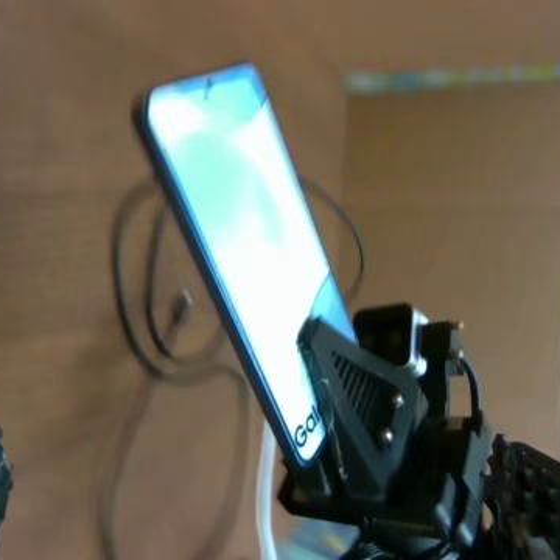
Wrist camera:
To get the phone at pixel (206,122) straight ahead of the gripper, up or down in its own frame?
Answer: Up
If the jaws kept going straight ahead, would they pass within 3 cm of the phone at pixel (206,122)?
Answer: No
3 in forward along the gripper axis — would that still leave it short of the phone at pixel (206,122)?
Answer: Yes
